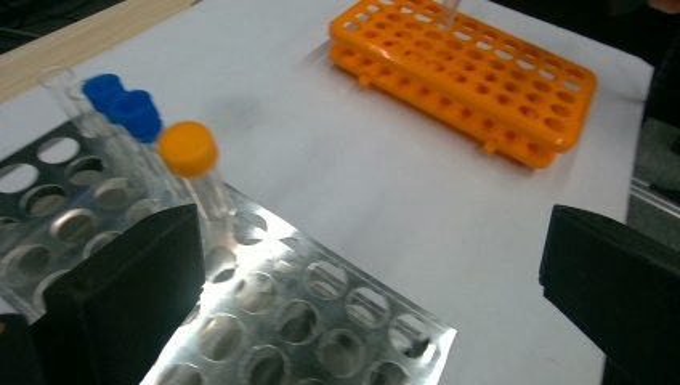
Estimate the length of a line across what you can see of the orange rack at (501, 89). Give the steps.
True span: about 23.9 cm
Opposite edges: (335, 20), (580, 129)
Span in pixels = sqrt((580 - 335)^2 + (129 - 20)^2) = 268 px
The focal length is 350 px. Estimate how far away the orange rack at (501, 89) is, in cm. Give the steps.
Distance = focal length * true span / span in pixels = 350 * 23.9 / 268 = 31.2 cm
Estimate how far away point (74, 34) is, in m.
0.390
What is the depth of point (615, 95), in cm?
39.7
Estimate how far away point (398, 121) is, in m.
0.337
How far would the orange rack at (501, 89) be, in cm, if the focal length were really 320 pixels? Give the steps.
Distance = focal length * true span / span in pixels = 320 * 23.9 / 268 = 28.5 cm
